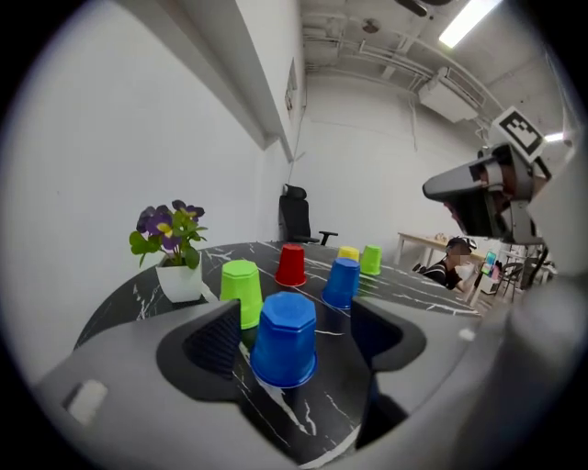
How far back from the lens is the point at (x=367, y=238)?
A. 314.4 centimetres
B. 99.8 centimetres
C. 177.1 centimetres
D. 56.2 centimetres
C.
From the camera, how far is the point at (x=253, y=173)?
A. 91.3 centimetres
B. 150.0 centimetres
A.
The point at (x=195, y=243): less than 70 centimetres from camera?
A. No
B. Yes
B.
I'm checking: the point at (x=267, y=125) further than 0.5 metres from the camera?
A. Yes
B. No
A.
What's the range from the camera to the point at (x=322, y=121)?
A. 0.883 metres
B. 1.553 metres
B.
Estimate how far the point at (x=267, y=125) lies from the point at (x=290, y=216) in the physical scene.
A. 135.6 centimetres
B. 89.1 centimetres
B.
